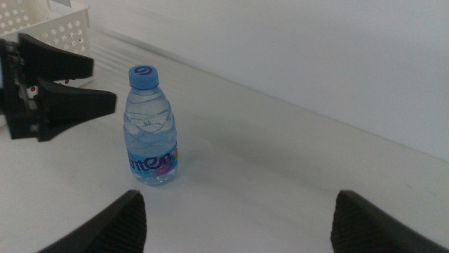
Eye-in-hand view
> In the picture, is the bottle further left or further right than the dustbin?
right
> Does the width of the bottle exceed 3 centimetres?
yes
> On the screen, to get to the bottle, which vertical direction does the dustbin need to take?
down
